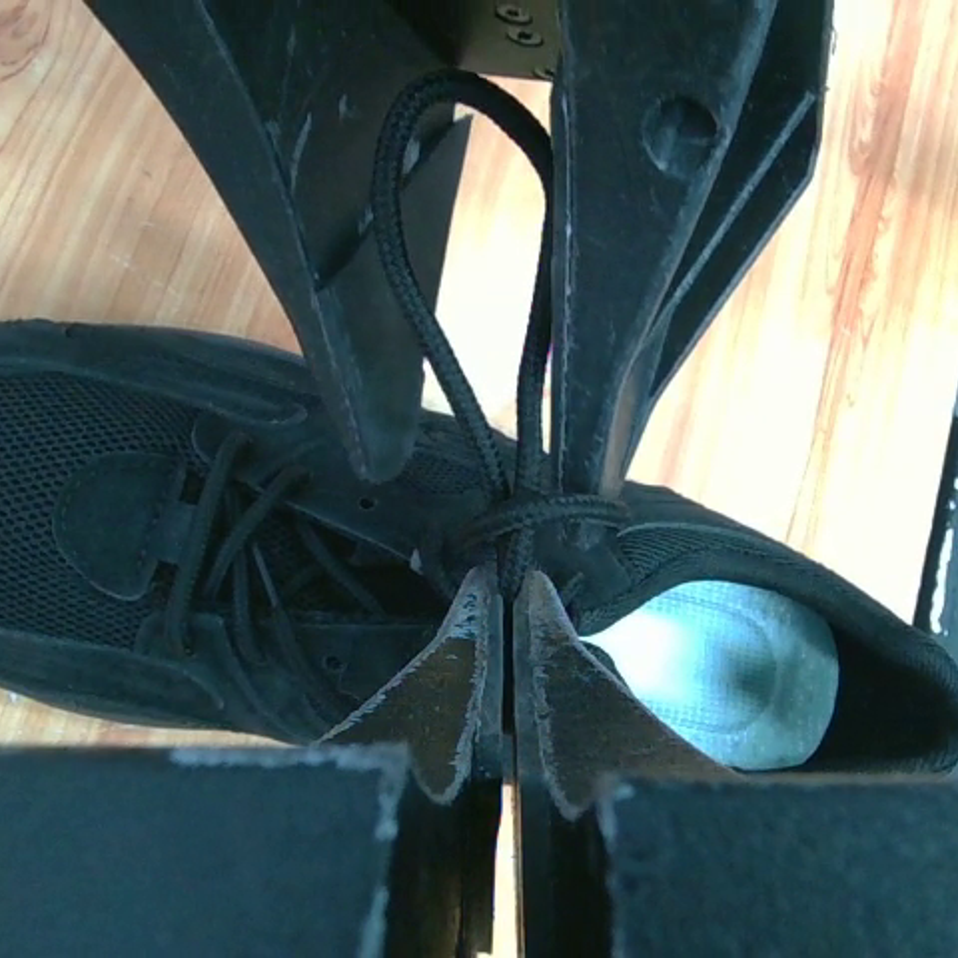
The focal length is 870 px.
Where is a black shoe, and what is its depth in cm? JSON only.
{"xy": [64, 499], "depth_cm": 16.8}
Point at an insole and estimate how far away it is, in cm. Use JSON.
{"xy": [723, 653], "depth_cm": 25.0}
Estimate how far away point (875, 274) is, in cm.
35.2
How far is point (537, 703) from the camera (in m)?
0.089
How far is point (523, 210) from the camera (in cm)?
29.3
